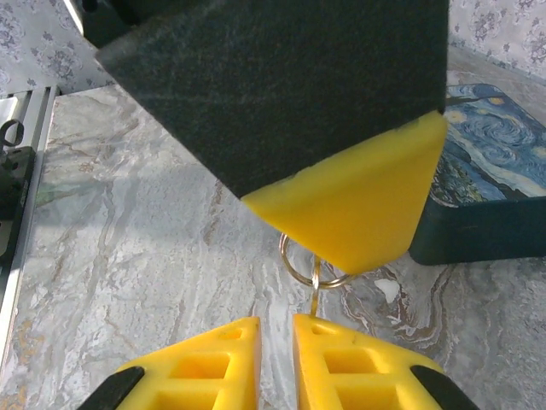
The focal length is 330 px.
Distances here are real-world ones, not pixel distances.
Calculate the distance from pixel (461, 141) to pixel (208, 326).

25.6 cm

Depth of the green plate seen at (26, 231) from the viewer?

The camera can't see the green plate from here.

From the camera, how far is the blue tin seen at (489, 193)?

23.5 cm

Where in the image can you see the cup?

I can't tell, because I don't see any cup.

